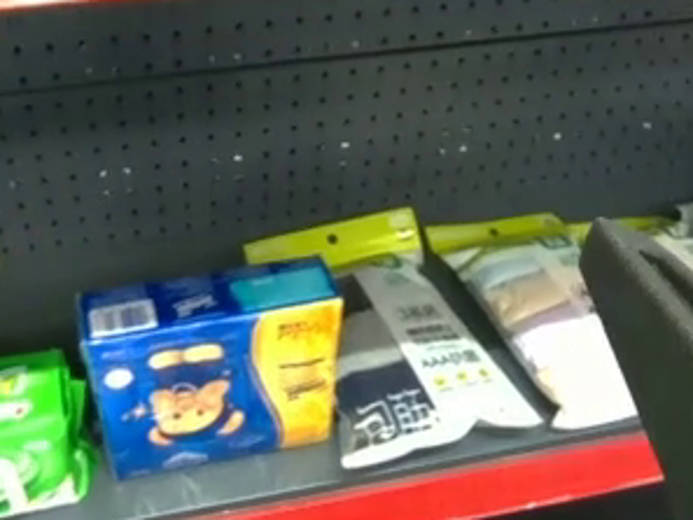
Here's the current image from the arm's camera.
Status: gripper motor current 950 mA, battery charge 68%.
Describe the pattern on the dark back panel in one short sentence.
It is covered in rows of small round holes.
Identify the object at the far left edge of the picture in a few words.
A green plastic-wrapped package
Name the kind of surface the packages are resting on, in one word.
Shelf
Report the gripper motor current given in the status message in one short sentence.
The gripper motor current is 950 mA.
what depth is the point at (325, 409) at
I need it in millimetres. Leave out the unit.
536
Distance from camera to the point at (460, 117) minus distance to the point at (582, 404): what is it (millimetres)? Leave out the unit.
94
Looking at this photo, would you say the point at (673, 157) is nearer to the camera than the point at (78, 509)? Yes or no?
No.
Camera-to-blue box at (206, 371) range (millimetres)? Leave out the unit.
473
